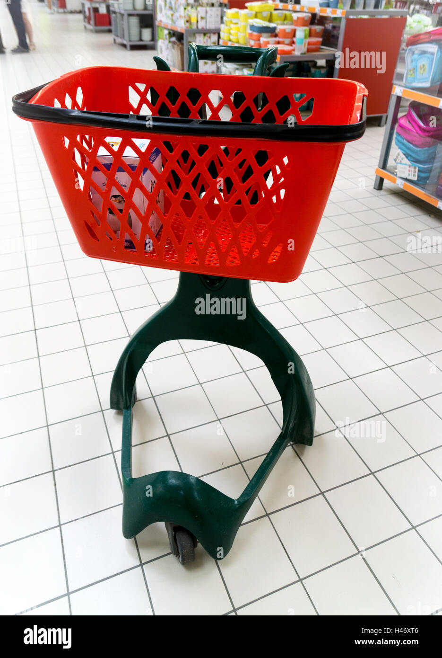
Input: Looking at this photo, what's the depth of the product package in basket located at column 125, row 185, in inches? Use a full sentence.
Output: Along the camera's viewing axis, the product package in basket located at column 125, row 185 is 37.2 inches out.
Input: Which is the more distant of the trolley base located at column 224, row 330 and the black rim of basket located at column 186, row 125? Use a full sentence.
Output: Between the trolley base located at column 224, row 330 and the black rim of basket located at column 186, row 125, the one lying at greater depth is the trolley base.
Input: Give me the direct distance from the trolley base located at column 224, row 330 to the product package in basket located at column 125, row 185. Use inches. Use a full sentence.
Output: A straight line from the trolley base located at column 224, row 330 to the product package in basket located at column 125, row 185 would be 14.9 inches long.
Input: Length of the straight line joining the spot at pixel column 186, row 564 and the black rim of basket located at column 186, row 125, in inches? Use a full sentence.
Output: As the crow flies, the spot at pixel column 186, row 564 to the black rim of basket located at column 186, row 125 is 31.0 inches.
